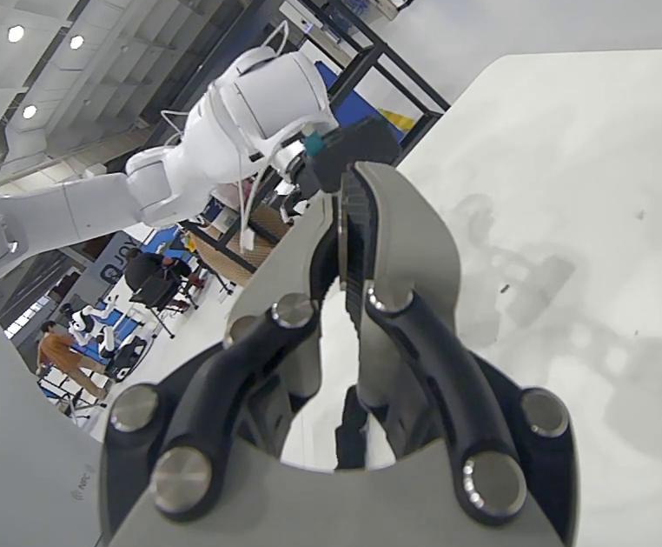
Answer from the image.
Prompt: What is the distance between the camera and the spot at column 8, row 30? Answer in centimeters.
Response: It's about 431.3 cm away.

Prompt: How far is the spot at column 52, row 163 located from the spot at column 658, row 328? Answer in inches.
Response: About 309.4 in.

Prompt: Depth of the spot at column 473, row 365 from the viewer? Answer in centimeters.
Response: The spot at column 473, row 365 sits about 8.0 cm away.

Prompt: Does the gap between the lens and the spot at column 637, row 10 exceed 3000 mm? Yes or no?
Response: no

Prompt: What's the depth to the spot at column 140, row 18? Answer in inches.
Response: It's roughly 240.4 in from the lens.

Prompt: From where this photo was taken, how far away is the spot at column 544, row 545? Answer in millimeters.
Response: Estimated at 59 mm.

